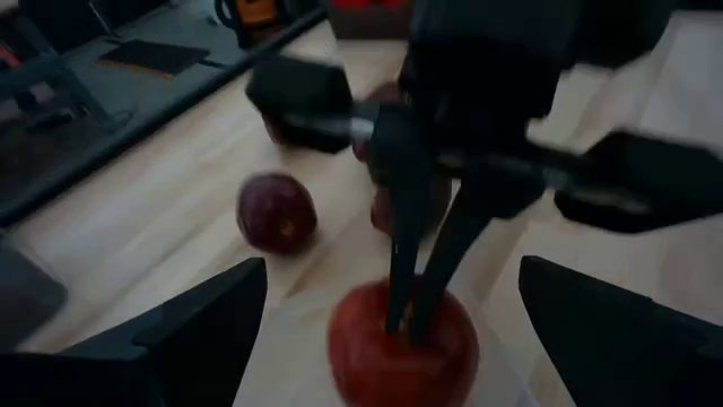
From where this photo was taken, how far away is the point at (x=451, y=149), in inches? 6.5 in
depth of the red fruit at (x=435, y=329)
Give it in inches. 6.8 in
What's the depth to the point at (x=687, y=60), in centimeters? 41.8 cm
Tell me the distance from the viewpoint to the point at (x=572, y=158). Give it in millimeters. 155 mm
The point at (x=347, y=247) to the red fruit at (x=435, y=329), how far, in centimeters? 16.6 cm
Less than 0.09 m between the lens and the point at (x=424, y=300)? no
